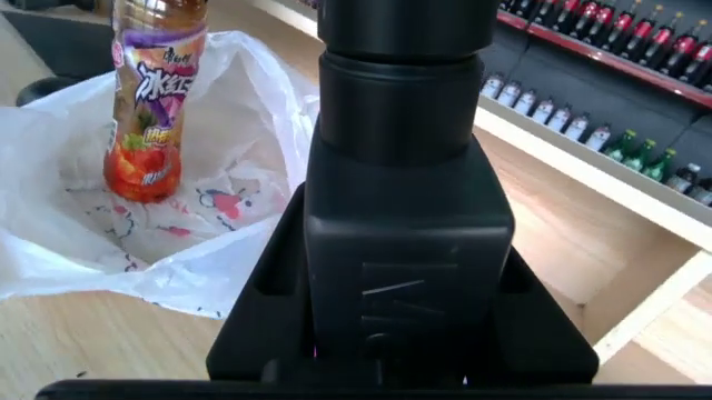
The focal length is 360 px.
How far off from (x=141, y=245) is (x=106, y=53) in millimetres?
428

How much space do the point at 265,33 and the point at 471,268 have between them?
619 mm

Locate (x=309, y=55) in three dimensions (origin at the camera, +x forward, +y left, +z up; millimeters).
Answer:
(567, 69, 230)

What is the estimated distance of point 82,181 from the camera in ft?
1.031

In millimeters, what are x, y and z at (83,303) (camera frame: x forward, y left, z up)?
(240, 178, -67)

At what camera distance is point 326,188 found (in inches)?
2.58

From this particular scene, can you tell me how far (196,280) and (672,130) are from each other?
194.1 cm

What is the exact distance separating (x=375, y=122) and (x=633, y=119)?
1956mm

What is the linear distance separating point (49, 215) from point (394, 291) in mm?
277

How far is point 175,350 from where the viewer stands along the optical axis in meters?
0.235

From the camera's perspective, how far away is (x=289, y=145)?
37.3 cm

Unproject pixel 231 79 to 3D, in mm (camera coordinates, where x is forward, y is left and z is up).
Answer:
(391, 131, 132)

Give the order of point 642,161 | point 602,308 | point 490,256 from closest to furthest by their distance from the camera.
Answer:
point 490,256 < point 602,308 < point 642,161

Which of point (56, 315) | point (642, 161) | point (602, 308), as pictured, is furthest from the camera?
point (642, 161)

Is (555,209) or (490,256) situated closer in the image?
(490,256)

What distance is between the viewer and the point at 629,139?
5.083ft

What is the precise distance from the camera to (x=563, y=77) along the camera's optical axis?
1.661 meters

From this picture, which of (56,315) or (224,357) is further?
(56,315)

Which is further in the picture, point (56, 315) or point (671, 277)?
point (671, 277)

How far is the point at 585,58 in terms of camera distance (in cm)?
155.0

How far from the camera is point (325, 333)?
0.240 ft

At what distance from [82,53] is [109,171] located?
343mm

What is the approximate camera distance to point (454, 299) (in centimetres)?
6.7
